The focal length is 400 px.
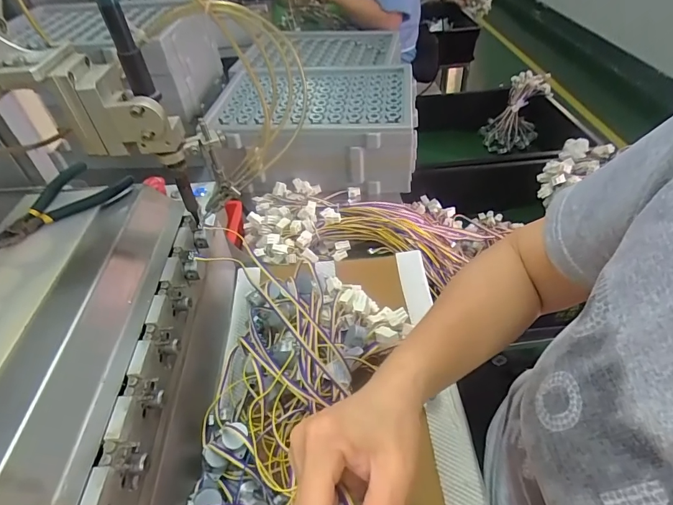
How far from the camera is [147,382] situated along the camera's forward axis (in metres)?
0.290

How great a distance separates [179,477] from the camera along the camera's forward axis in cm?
37.4

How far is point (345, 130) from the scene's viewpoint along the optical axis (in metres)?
0.721

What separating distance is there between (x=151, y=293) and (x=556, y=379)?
12.26 inches

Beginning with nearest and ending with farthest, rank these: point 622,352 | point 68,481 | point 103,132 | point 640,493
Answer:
1. point 640,493
2. point 622,352
3. point 68,481
4. point 103,132

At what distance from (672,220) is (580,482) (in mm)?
142

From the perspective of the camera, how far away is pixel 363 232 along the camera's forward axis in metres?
0.657

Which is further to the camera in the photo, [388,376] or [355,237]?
[355,237]

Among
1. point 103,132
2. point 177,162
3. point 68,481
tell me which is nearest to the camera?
point 68,481

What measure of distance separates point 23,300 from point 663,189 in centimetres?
43.7

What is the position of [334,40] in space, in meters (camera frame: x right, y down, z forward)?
(-0.007, -0.589, 1.120)

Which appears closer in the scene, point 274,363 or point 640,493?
point 640,493

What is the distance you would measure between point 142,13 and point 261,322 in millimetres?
818

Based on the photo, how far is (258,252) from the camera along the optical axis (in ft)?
2.082

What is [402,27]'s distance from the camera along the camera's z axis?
1206 millimetres

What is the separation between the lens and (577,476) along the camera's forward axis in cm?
20.8

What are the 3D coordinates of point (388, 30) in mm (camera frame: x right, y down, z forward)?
(148, -637, 1158)

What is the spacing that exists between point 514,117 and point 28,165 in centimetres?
139.3

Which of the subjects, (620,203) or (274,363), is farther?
(274,363)

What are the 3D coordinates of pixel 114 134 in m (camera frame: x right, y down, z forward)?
(-0.174, -0.093, 0.317)

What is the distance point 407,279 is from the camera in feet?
1.756

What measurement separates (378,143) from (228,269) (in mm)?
350

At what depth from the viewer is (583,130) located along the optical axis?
145.4 cm
